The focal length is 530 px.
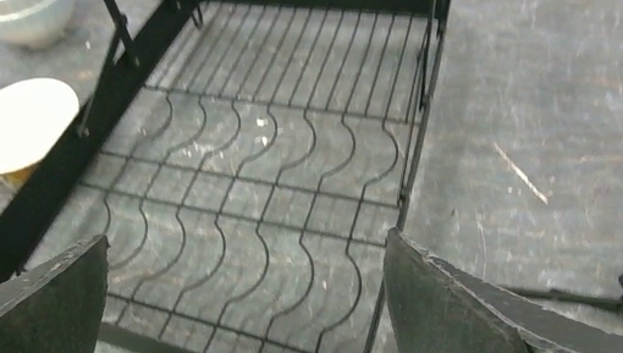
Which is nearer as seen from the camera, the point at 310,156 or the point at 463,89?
the point at 310,156

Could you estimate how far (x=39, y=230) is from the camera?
1.347ft

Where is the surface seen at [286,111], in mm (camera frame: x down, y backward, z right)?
(-63, -515, -26)

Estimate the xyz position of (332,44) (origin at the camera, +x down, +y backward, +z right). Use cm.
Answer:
(-14.0, -57.1, 2.1)

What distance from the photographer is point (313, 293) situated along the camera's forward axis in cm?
39.6

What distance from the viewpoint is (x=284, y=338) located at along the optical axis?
37.6 cm

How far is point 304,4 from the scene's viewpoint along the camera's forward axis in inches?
22.93

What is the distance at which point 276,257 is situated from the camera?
418 mm

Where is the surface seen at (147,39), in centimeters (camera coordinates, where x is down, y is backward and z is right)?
(-13.7, -51.3, -16.4)

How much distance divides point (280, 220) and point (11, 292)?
348 millimetres

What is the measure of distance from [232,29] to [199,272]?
12.14 inches

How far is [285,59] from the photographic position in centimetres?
56.2

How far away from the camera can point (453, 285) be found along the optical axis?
0.342ft

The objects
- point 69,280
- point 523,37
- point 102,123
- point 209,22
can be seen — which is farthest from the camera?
point 209,22

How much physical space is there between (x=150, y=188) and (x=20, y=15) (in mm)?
275

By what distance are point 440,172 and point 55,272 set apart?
390 mm

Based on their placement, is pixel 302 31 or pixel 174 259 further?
pixel 302 31

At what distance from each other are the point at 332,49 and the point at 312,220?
21.6 cm

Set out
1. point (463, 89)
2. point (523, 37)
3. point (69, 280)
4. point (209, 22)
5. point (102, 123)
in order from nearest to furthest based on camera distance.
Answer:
point (69, 280) → point (102, 123) → point (463, 89) → point (523, 37) → point (209, 22)

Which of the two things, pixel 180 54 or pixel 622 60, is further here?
pixel 180 54

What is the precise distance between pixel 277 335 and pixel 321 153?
0.17 metres

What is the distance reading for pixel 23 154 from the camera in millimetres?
451

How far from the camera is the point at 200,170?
18.75 inches
